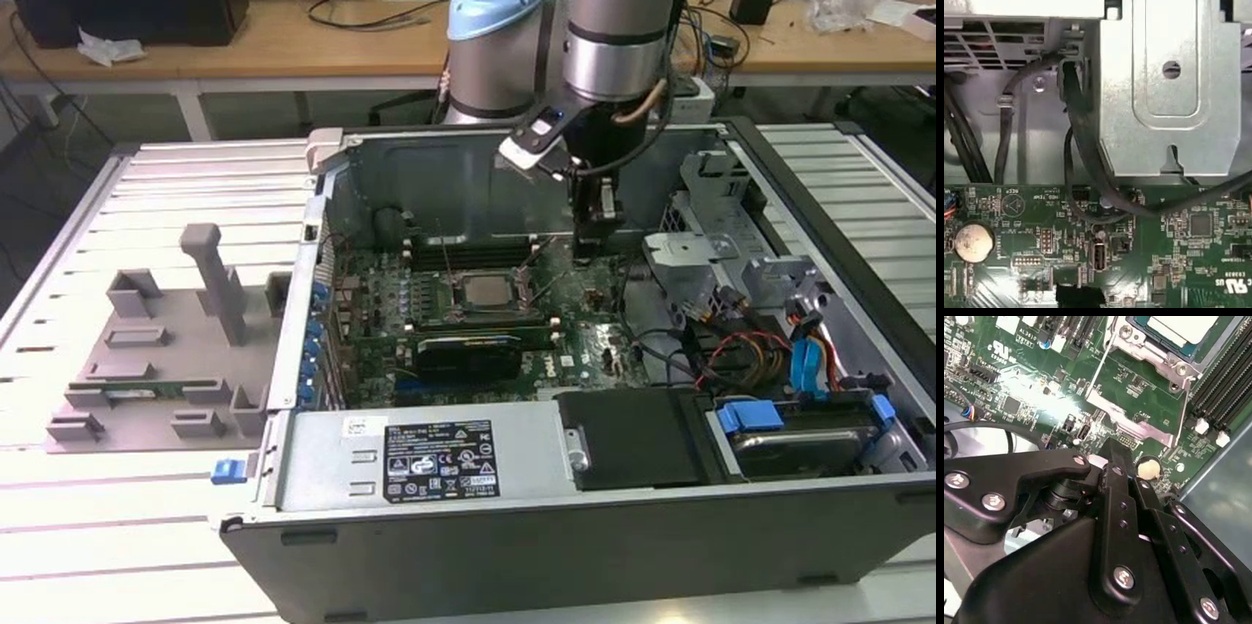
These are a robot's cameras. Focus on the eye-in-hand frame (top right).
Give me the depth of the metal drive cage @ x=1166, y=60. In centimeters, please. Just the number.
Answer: 13.7
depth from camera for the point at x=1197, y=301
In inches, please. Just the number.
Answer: 8.9
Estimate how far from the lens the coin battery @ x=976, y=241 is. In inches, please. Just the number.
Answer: 7.9
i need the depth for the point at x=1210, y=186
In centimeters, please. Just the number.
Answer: 22.5
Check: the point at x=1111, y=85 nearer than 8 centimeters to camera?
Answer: No.
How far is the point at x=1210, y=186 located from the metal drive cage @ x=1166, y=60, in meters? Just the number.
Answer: 0.108
